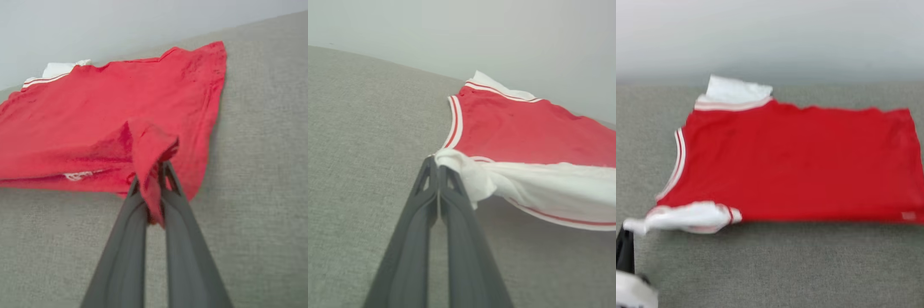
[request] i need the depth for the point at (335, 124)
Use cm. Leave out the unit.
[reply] 23.6
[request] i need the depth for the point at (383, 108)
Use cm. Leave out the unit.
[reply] 28.0
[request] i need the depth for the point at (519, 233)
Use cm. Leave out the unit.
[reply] 20.5
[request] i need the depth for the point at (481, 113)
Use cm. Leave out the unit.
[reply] 33.9
